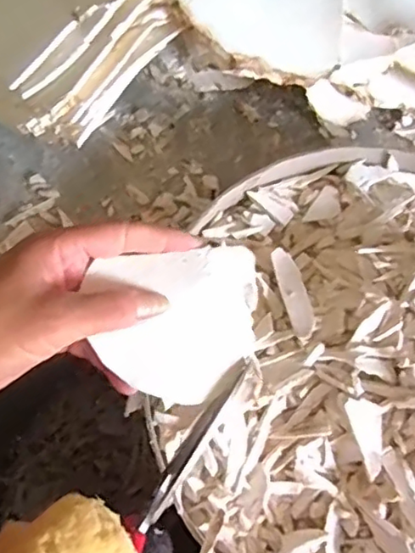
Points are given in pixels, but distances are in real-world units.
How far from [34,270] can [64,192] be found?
0.163 m

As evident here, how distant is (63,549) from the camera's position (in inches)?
9.18

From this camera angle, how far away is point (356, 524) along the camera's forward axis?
34.2cm

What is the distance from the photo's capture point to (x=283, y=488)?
34.7 centimetres

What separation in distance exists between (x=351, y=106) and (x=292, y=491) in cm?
28.8

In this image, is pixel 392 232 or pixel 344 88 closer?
pixel 392 232

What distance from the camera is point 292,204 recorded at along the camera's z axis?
1.350 feet

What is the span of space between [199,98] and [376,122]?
0.489 feet

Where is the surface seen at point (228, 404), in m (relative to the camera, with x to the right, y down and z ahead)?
(0.011, 0.066, 0.306)

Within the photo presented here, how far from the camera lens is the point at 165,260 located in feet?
1.046

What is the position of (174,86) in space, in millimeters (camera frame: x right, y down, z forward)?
(-28, -159, 478)

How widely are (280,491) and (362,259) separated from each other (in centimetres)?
15.1

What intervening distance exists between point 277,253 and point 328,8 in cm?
18.4

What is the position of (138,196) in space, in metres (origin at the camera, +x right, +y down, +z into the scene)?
(-0.052, -0.061, 0.438)

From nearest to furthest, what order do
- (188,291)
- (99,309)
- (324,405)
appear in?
(99,309) → (188,291) → (324,405)

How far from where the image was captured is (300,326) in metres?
0.365

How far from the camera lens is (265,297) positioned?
1.239 feet

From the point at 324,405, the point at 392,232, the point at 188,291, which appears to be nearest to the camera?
the point at 188,291

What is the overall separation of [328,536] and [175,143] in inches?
11.60

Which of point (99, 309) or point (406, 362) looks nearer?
point (99, 309)

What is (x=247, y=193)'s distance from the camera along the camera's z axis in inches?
16.05

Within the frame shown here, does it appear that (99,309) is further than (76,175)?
No

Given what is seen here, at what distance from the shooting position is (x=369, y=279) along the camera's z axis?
0.372 meters
